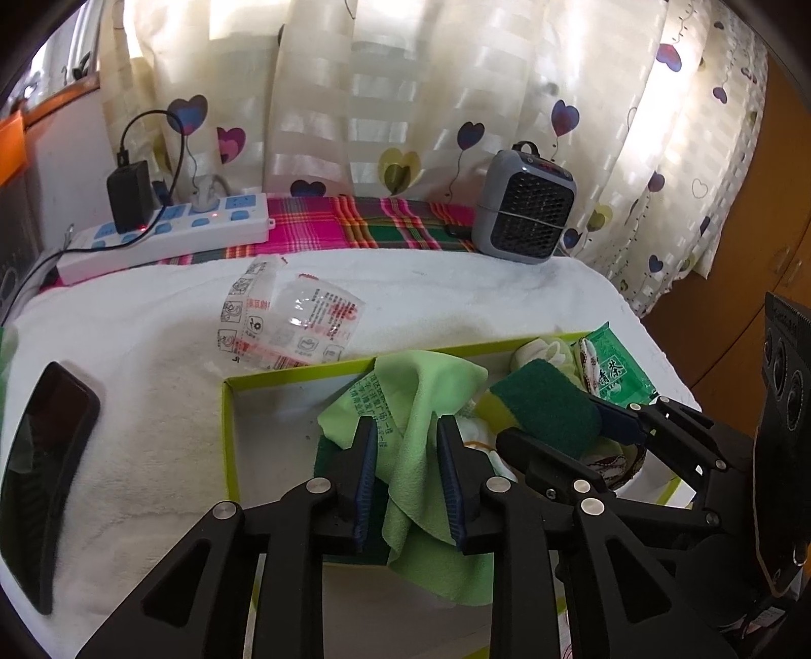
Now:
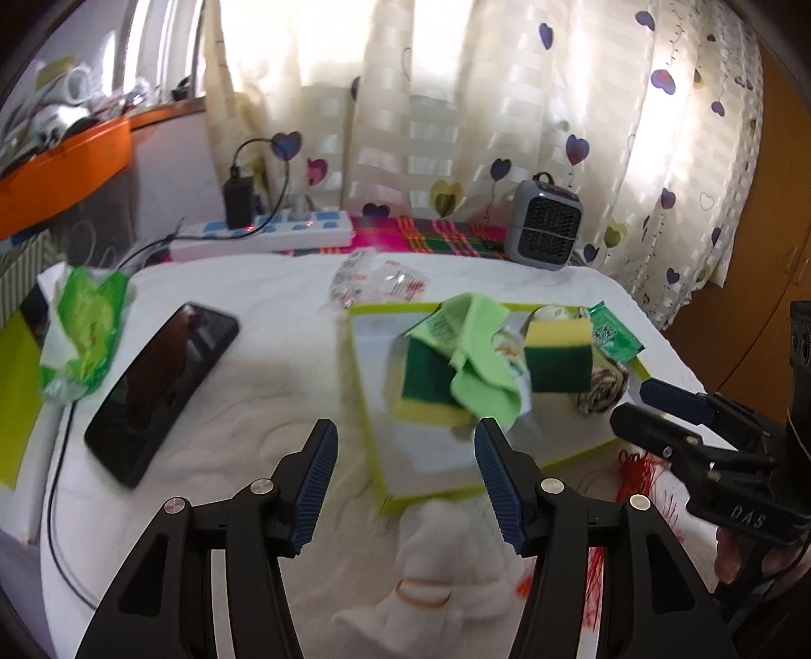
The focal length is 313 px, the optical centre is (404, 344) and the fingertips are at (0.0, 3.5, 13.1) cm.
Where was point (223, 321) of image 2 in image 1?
[81, 395]
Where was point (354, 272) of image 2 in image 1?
[250, 298]
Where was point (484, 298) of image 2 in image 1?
[439, 366]
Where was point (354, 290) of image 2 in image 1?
[251, 324]
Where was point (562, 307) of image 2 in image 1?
[557, 341]
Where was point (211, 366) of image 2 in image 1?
[75, 467]
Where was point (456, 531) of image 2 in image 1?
out of view
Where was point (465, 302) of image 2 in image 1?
[411, 373]
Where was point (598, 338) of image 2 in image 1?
[603, 380]
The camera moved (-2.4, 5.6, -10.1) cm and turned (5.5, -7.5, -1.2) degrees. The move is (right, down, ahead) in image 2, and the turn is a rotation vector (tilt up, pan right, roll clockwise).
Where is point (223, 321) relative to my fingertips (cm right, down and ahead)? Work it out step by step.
Match in image 1: (81, 395)
Lens distortion: too large to triangulate
Depth ≈ 22.3 cm
Right of the camera ≈ -14.8 cm
Down from the camera ≈ -1.8 cm
Offset = (right, down, depth) - fingertips = (-14.8, -1.8, 22.3) - (0.0, 3.5, 13.1) = (-14.8, -5.3, 9.2) cm
If I closed now, would that point be between the fingertips? no
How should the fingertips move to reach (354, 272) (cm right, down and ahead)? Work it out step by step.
Match in image 1: (250, 298)
Lens distortion: small
Corrected for the turn = (250, 298) rotated by (-5.5, 7.5, 1.2) degrees = (300, 327)
Disparity in y = 327 - 272 = 55 px
Pixels from centre = 327 - 344 = -17 px
Depth = (focal length * move down - pixels from centre * move ahead) / disparity = (313 * 5.6 - (-17) * (-10.1)) / 55 = (1752.8 - 171.7) / 55 = 1581.1 / 55 = 28.7 cm
Right of the camera ≈ -4.7 cm
Down from the camera ≈ -6.7 cm
Offset = (right, down, depth) - fingertips = (-4.7, -6.7, 28.7) - (0.0, 3.5, 13.1) = (-4.7, -10.2, 15.6) cm
If I closed now, would that point be between the fingertips? no
